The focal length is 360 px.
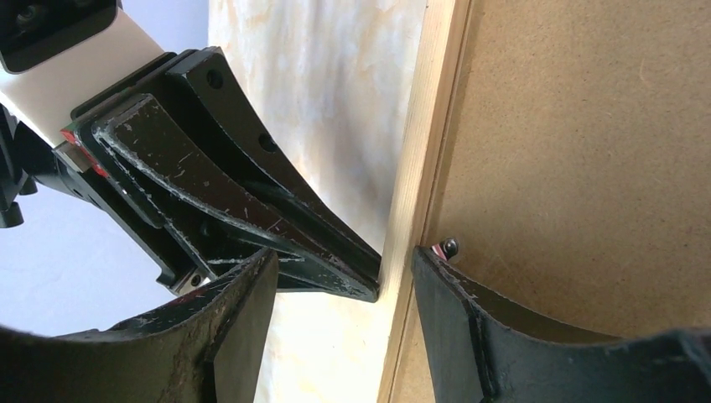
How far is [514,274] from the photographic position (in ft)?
0.399

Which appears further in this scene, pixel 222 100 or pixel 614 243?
pixel 222 100

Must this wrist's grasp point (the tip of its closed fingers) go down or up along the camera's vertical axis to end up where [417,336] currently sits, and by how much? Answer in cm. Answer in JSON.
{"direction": "down", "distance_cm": 3.4}

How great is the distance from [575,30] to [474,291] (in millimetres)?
81

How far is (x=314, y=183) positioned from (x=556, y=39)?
16.7cm

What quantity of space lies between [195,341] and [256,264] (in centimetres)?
4.9

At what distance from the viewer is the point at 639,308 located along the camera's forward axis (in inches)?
3.68

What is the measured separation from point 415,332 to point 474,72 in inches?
4.12

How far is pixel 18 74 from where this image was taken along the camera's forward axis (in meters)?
0.117

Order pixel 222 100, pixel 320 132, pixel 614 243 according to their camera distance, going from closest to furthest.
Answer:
pixel 614 243
pixel 222 100
pixel 320 132

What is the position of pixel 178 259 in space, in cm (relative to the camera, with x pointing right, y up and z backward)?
(-8.2, -2.6, -16.6)

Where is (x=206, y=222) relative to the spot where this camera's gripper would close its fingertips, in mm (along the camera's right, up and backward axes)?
(-59, 13, -3)

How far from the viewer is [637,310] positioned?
94 mm

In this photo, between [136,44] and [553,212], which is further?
[136,44]

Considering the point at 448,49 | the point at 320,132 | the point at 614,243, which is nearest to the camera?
the point at 614,243

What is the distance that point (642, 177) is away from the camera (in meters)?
0.093

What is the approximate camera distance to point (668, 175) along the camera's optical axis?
89mm

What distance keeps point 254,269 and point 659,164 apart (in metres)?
0.116

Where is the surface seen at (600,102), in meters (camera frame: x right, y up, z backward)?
(0.068, 0.028, -0.100)

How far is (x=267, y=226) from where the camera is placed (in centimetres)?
14.4

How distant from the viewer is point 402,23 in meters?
0.169

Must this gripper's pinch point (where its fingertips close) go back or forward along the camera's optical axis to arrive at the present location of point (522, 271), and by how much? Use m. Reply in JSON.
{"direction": "back", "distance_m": 0.030}

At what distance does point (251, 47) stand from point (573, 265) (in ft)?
1.077

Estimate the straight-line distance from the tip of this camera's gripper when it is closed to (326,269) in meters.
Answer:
0.011

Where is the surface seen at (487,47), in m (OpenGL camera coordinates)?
(0.046, 0.055, -0.126)

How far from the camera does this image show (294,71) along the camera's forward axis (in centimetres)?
26.5

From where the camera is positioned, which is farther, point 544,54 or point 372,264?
point 372,264
